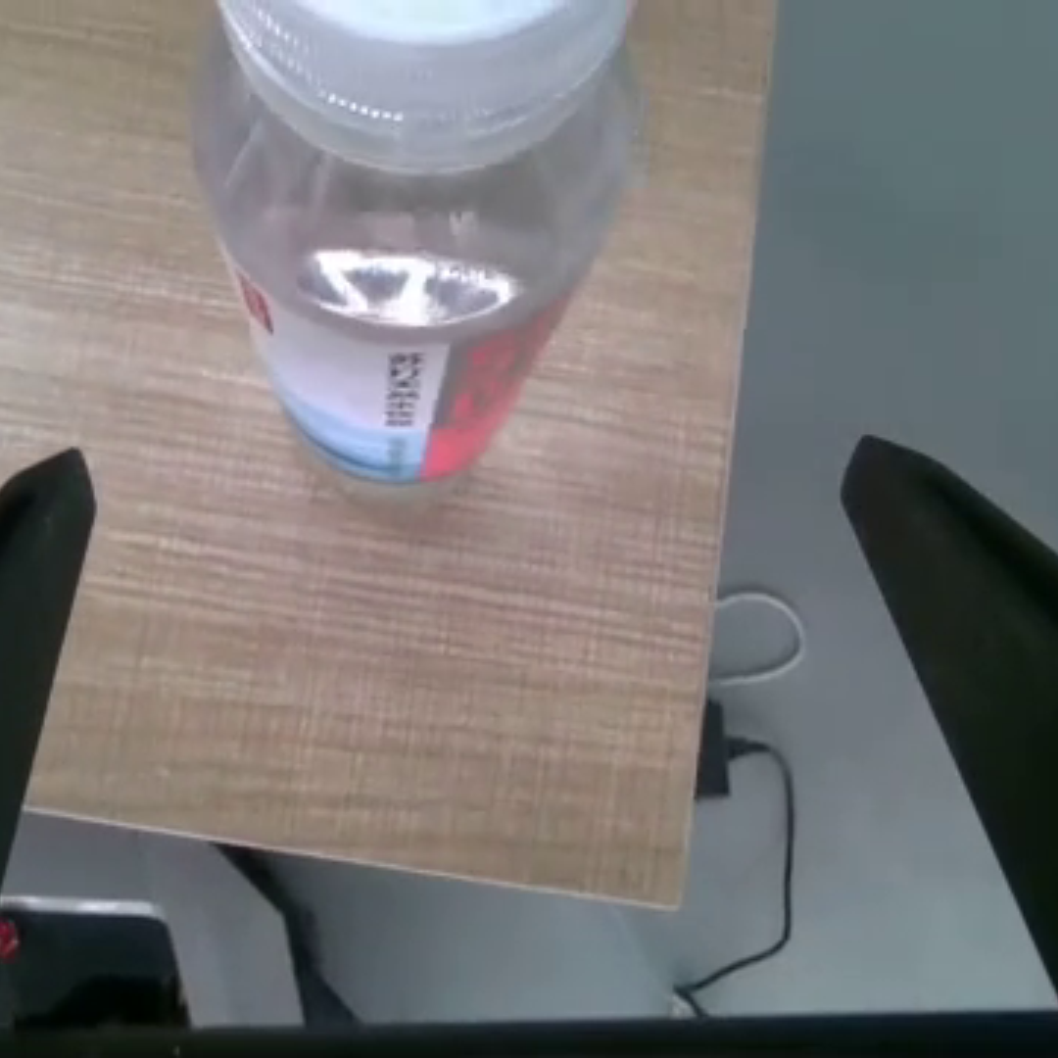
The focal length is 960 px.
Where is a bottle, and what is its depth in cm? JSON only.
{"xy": [412, 121], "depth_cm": 9.1}
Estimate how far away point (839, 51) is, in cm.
109.6
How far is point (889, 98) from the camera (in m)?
1.086
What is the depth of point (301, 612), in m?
0.268
